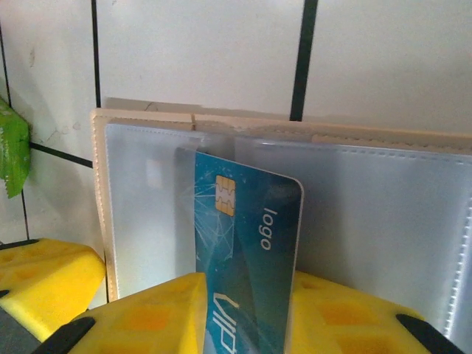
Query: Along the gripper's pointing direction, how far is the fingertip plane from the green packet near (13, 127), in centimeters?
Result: Something like 9.6cm.
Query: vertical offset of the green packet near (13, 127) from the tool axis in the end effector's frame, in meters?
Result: Go 0.025m up.
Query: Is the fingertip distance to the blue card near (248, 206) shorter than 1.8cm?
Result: no
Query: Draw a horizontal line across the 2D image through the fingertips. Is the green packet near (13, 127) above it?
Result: Yes.
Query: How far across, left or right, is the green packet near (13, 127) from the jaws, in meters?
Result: 0.132m to the left or so.
